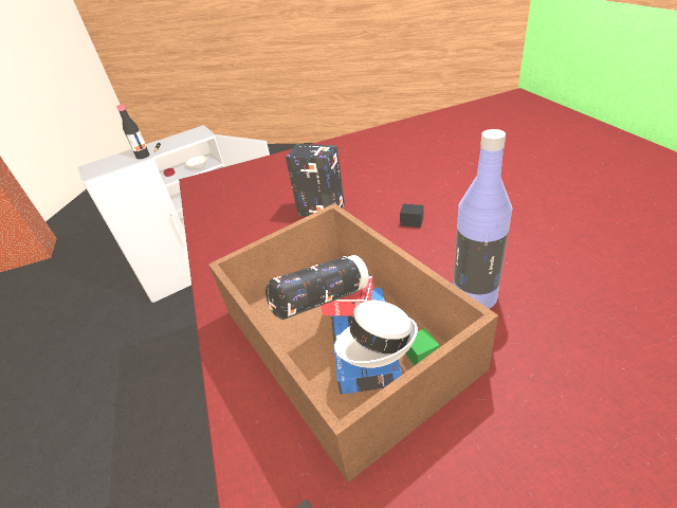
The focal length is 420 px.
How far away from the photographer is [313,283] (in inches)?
23.72

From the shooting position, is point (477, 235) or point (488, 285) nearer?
point (477, 235)

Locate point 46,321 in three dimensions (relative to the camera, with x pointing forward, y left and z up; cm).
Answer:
(223.0, 154.7, -35.5)

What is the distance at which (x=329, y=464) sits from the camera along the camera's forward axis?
1.801ft

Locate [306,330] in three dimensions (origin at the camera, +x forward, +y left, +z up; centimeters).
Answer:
(72.5, 5.5, -13.2)

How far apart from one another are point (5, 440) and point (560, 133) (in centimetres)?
230.5

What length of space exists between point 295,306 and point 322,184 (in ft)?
1.337

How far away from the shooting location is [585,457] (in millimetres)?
518

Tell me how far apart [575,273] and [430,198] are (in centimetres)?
36.0

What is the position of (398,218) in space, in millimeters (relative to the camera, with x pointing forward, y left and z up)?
(950, -135, 80)

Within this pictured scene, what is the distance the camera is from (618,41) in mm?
1078

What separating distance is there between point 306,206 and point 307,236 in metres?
0.205

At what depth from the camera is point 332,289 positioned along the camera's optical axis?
2.028ft

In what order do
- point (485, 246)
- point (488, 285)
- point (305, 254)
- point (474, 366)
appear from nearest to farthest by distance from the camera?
point (474, 366), point (485, 246), point (488, 285), point (305, 254)

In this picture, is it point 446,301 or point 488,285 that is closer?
point 446,301

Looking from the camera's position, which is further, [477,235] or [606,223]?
[606,223]

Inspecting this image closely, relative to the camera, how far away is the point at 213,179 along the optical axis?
47.46 inches

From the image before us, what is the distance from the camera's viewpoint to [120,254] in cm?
262.2

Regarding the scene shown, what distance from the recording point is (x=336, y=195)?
3.150 ft

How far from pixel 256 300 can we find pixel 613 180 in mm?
840

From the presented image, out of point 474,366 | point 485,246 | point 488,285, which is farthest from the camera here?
point 488,285

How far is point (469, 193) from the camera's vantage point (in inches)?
24.03

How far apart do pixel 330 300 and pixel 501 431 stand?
29.0 cm
